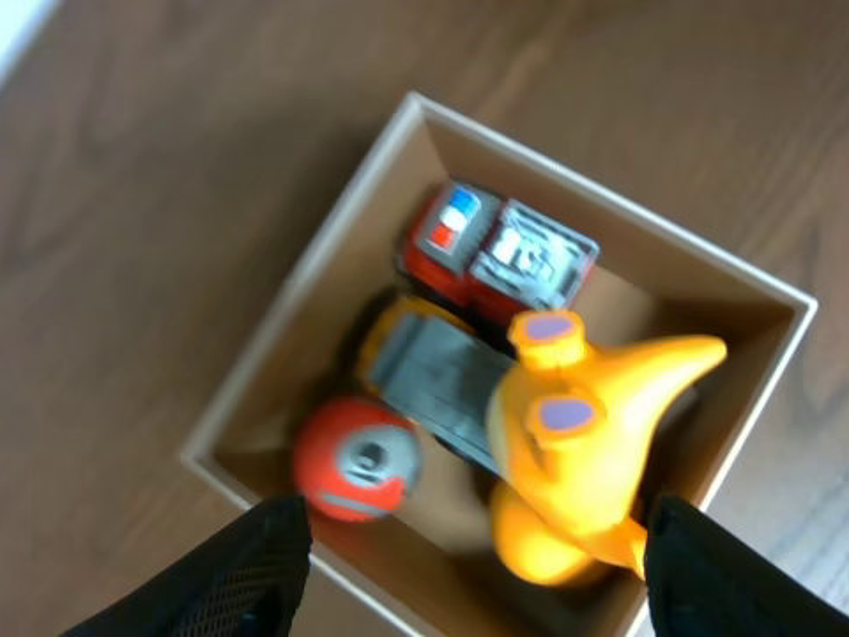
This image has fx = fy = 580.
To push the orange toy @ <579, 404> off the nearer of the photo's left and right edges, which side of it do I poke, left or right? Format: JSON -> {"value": "left"}
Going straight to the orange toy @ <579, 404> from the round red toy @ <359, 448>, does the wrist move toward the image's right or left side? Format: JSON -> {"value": "right"}
